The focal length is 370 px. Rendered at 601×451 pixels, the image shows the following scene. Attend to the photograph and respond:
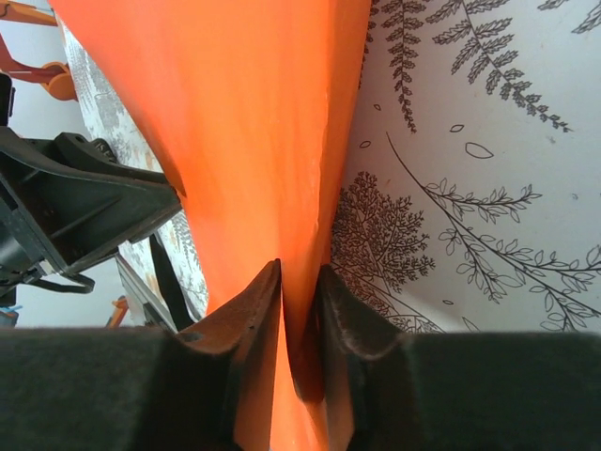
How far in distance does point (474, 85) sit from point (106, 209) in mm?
218

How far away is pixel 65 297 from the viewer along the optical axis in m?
0.720

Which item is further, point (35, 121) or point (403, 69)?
point (35, 121)

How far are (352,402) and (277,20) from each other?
0.464 ft

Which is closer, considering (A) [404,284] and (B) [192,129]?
(A) [404,284]

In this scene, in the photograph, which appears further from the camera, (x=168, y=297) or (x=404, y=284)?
(x=168, y=297)

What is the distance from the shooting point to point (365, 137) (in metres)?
0.137

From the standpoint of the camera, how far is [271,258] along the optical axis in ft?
0.648

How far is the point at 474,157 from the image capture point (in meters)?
0.106

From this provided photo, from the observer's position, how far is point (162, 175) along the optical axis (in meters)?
0.274

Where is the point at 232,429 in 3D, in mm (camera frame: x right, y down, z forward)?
(-13, 37, 66)

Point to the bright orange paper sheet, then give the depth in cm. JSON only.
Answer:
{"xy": [244, 122], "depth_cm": 18.9}

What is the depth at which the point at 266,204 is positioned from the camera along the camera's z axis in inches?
7.67

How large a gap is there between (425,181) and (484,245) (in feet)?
0.089

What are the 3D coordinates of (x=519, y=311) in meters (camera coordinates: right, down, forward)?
(0.064, 0.026, 0.108)

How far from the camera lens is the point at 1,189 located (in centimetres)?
22.1

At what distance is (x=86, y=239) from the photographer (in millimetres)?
236

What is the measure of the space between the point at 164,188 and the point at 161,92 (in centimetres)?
6.6
